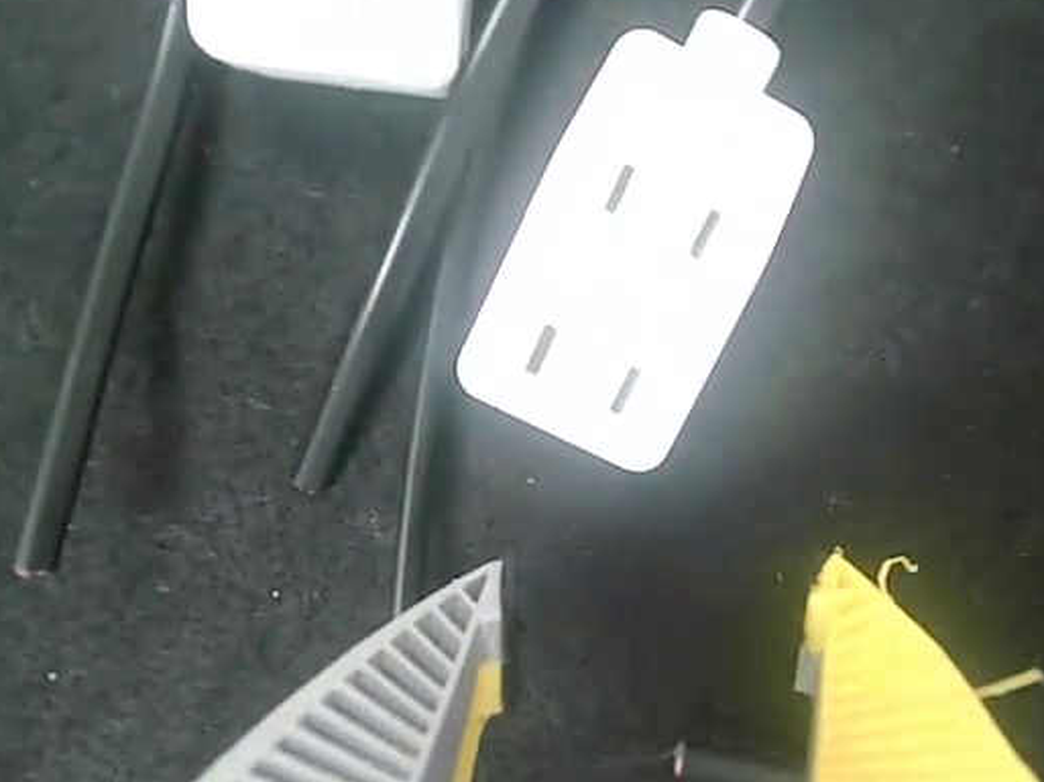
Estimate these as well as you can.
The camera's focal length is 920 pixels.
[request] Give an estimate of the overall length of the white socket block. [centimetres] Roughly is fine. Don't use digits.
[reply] five centimetres
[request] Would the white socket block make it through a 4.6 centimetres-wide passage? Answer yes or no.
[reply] yes
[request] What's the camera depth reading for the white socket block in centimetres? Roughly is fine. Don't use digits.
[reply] eleven centimetres
